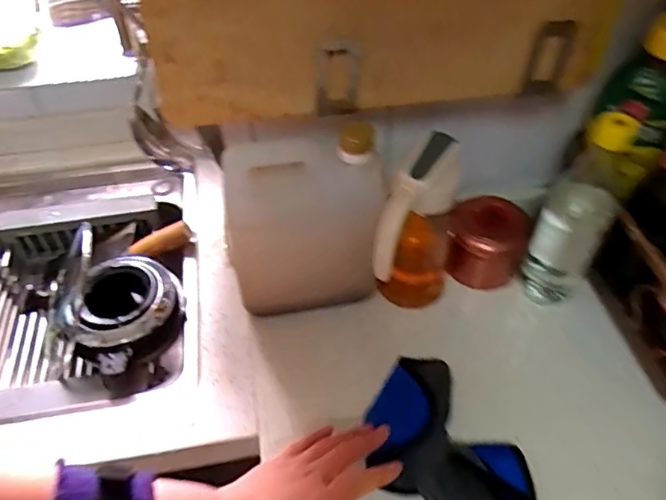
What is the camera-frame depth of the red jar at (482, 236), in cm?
68.5
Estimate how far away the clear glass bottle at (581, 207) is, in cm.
60.5
